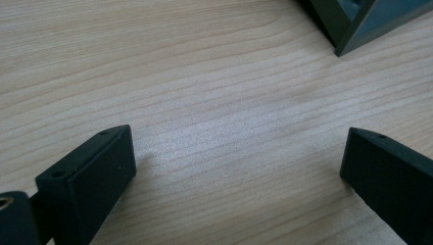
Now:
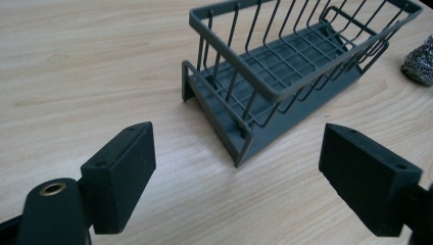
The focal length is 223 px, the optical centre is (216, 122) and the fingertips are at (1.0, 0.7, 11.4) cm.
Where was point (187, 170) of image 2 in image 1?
[260, 54]
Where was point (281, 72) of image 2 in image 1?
out of view
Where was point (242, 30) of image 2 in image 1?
out of view
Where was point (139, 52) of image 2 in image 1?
out of view
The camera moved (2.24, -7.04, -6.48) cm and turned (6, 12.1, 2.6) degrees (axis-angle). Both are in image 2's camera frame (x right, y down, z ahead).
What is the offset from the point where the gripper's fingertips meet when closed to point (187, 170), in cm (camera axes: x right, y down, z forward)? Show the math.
Match in image 1: (260, 54)
Lens distortion: small
Corrected for the turn = (260, 54) rotated by (-6, -12.1, -2.6) degrees = (209, 79)
Shift in y = 79 − 170 = -91 px
Pixels from centre = 79 − 122 = -43 px
Depth = (focal length × move down − pixels from centre × move ahead) ÷ shift = (223 × (-7.04) − (-43) × (-6.48)) ÷ (-91) = (-1569.92 − 278.64) ÷ (-91) = -1848.56 ÷ (-91) = 20.3 cm
Right of the camera = (x − centre x) × depth ÷ focal length = (187 − 216) × 20.3 ÷ 223 = -2.6 cm
Down from the camera = (y − centre y) × depth ÷ focal length = (170 − 122) × 20.3 ÷ 223 = 4.4 cm
From the fingertips = (right, down, depth) − fingertips = (-2.6, 4.4, 20.3) − (1.0, 0.7, 11.4) = (-3.6, 3.7, 8.9) cm
Would closing now pinch that exact spot? no
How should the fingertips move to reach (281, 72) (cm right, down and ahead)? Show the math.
Match in image 1: out of view, so can't triangulate
Depth by eye ≈ 24.4 cm
Right of the camera = (x − centre x) × depth ÷ focal length = (281 − 216) × 24.4 ÷ 223 = 7.1 cm
Down from the camera = (y − centre y) × depth ÷ focal length = (72 − 122) × 24.4 ÷ 223 = -5.5 cm
From the fingertips = (right, down, depth) − fingertips = (7.1, -5.5, 24.4) − (1.0, 0.7, 11.4) = (6.1, -6.2, 13.0) cm
Would closing now pinch that exact spot? no
